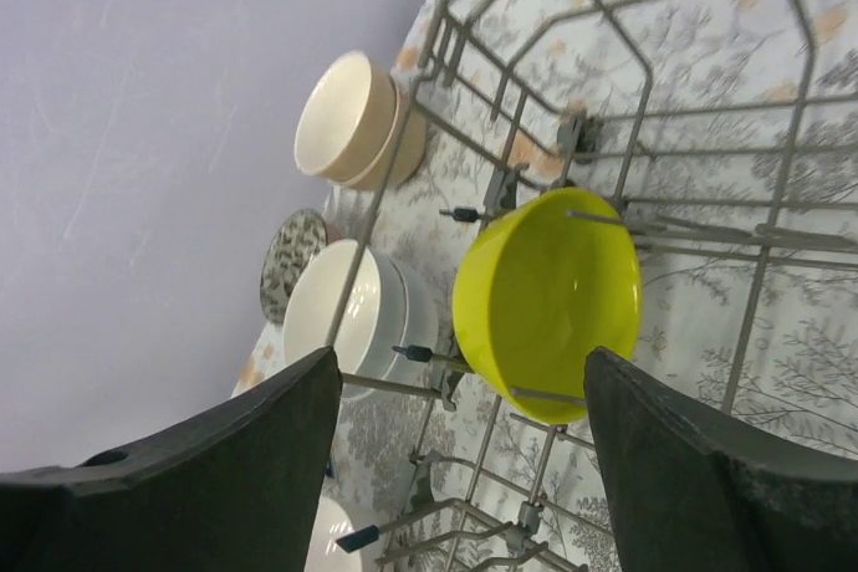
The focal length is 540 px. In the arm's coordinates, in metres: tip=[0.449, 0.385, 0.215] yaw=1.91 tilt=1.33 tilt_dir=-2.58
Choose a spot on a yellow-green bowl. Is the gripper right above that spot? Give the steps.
Yellow-green bowl: pixel (548, 280)
Where the gripper would land: (712, 425)
Offset right in the picture ~ -0.045 m
Offset up in the picture ~ 0.071 m
Picture right, in the arm's axes = (cos(yaw), sin(yaw)) = (cos(1.91), sin(1.91)) = (-0.333, 0.943)
Picture up, in the arm's axes = (-sin(yaw), cos(yaw)) = (-0.943, -0.333)
Move = offset right * picture right + offset up * picture up = -0.045 * (-0.333, 0.943) + 0.071 * (-0.943, -0.333) = (-0.052, -0.066) m
Target = tip + move = (0.449, 0.385) + (-0.052, -0.066) = (0.397, 0.319) m
Length of the move = sqrt((-0.052)**2 + (-0.066)**2) = 0.084 m
Lined up (within 0.02 m)? 0.084 >= 0.02, so no
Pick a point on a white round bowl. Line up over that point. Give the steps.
White round bowl: pixel (351, 106)
Where the gripper would land: (712, 425)
Offset right in the picture ~ -0.230 m
Offset up in the picture ~ 0.284 m
Picture right, in the arm's axes = (cos(yaw), sin(yaw)) = (cos(1.91), sin(1.91)) = (-0.333, 0.943)
Picture up, in the arm's axes = (-sin(yaw), cos(yaw)) = (-0.943, -0.333)
Move = offset right * picture right + offset up * picture up = -0.230 * (-0.333, 0.943) + 0.284 * (-0.943, -0.333) = (-0.191, -0.311) m
Target = tip + move = (0.449, 0.385) + (-0.191, -0.311) = (0.258, 0.074) m
Length of the move = sqrt((-0.191)**2 + (-0.311)**2) = 0.365 m
Lined up before the move (within 0.02 m)? 0.365 >= 0.02, so no
